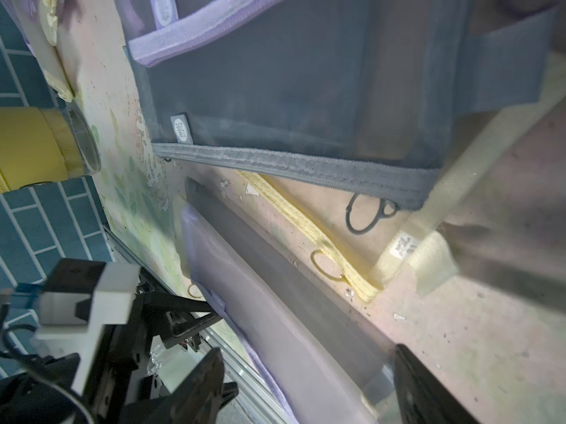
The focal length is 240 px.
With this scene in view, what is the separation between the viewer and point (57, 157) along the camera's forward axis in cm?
40.4

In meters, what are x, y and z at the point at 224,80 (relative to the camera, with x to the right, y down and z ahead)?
(-0.032, -0.069, 0.139)

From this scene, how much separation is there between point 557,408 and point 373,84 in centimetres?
15.0

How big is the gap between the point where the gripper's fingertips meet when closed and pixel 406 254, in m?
0.068

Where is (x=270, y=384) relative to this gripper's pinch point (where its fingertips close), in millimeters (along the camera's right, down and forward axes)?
(-18, 87, 111)

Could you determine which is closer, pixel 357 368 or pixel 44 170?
pixel 357 368

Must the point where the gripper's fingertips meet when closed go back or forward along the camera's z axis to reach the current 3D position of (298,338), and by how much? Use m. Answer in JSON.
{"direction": "forward", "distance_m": 0.071}

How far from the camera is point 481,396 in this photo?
0.111 m

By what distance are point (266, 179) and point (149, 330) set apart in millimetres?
183

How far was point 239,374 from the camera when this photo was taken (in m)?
0.327

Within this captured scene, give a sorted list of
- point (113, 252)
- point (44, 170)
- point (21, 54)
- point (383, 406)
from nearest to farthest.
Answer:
point (383, 406) < point (44, 170) < point (21, 54) < point (113, 252)

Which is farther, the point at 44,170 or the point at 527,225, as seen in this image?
the point at 44,170

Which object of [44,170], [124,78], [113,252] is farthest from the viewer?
[113,252]

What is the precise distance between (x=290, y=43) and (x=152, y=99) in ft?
0.440

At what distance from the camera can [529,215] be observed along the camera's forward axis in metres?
0.081

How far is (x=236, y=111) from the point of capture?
0.140 metres

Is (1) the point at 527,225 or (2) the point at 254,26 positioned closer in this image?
(1) the point at 527,225

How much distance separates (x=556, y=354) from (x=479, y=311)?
28 millimetres

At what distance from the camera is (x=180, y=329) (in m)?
0.250

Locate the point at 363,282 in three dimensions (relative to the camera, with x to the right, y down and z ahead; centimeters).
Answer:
(4.7, 3.8, 13.3)

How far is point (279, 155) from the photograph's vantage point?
12.0cm

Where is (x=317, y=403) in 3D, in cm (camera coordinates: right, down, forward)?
(2.6, 13.1, 16.9)

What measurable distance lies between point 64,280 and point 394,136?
0.628ft

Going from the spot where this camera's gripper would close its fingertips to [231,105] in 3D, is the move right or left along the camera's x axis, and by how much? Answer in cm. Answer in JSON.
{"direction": "left", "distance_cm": 3.7}

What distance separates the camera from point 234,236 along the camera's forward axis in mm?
213

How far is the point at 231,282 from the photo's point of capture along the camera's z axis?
20.3 centimetres

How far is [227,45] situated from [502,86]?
4.81 inches
